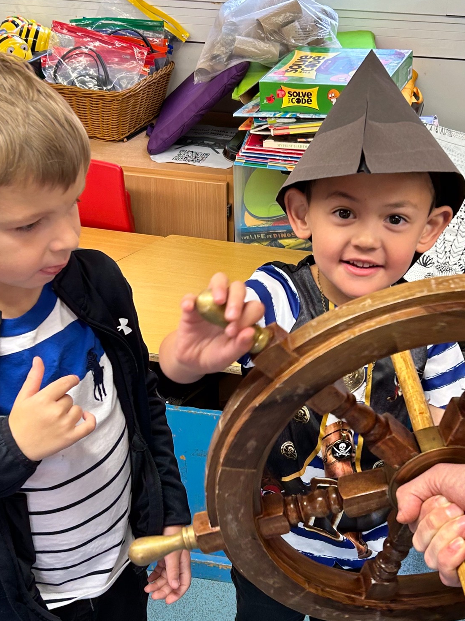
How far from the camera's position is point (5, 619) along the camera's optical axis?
1011 mm

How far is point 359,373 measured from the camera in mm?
983

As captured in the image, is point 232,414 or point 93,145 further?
point 93,145

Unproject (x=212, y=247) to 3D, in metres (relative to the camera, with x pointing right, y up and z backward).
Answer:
(-0.06, 0.18, -2.15)

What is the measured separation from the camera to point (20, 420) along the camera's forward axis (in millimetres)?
873

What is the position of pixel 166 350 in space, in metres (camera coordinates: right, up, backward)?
(-0.07, -0.04, -0.80)

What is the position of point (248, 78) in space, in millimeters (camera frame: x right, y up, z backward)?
(45, 657, -2143)

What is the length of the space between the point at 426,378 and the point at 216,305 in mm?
511

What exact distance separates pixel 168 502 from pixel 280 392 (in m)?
0.58

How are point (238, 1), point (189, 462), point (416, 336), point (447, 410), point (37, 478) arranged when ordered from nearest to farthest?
point (416, 336)
point (447, 410)
point (37, 478)
point (189, 462)
point (238, 1)

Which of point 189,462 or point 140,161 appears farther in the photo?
point 140,161

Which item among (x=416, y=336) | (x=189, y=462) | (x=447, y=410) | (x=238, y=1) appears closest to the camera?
(x=416, y=336)

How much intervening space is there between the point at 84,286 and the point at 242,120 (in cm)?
168

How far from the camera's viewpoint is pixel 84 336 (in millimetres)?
1042

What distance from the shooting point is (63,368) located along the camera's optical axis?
39.7 inches

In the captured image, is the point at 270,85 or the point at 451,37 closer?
the point at 270,85

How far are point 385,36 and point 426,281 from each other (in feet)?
6.51

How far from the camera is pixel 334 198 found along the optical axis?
0.90 metres

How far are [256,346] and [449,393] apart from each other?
481mm

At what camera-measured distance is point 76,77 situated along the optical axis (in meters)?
2.32

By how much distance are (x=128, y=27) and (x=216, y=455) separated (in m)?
2.11

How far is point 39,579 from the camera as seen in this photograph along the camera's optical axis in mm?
1048

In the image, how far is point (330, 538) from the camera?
1.08m
